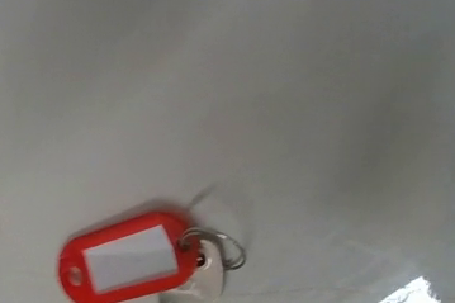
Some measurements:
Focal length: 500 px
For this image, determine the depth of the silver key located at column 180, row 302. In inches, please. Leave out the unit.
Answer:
5.8
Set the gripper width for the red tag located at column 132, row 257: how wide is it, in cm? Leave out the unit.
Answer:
2.2
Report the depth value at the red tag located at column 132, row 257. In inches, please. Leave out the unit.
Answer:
5.8
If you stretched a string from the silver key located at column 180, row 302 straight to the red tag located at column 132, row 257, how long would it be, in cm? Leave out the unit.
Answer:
1.9
